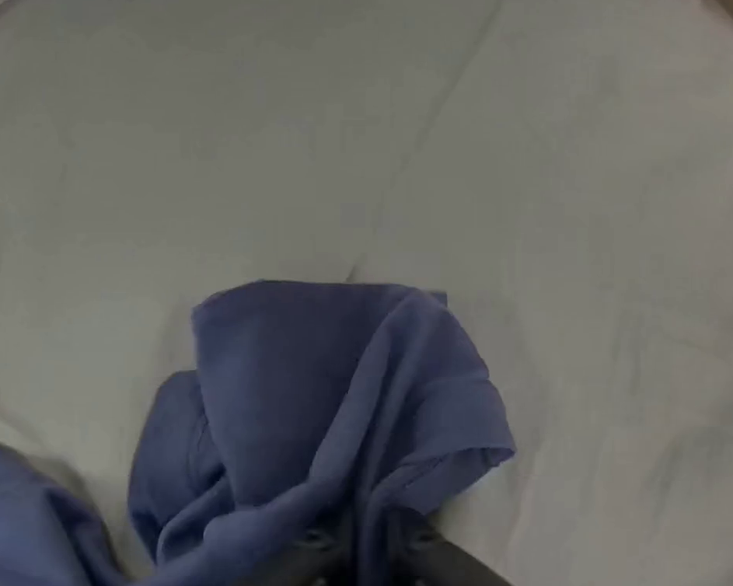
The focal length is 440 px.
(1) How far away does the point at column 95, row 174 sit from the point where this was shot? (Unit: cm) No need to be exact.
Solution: Depth: 21 centimeters.
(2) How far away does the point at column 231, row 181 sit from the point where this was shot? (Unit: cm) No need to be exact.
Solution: Depth: 20 centimeters.
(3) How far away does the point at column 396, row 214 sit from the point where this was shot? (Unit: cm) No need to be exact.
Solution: Depth: 18 centimeters.
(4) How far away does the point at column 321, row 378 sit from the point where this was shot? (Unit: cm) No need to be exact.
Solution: Depth: 11 centimeters.
